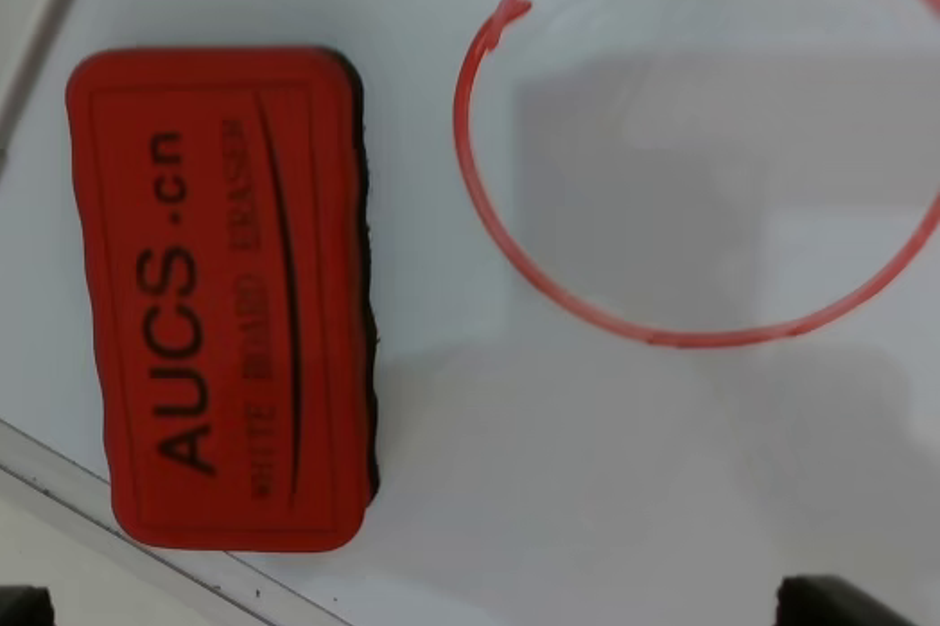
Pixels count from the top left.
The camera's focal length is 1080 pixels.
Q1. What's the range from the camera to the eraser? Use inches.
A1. About 8.4 inches

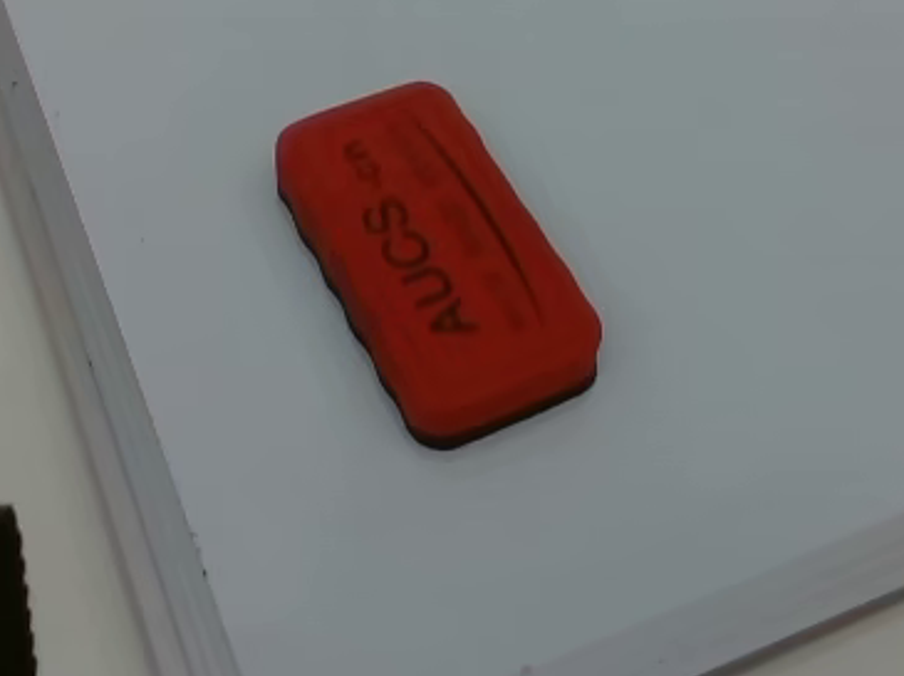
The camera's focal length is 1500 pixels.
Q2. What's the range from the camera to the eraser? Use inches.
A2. About 15.9 inches

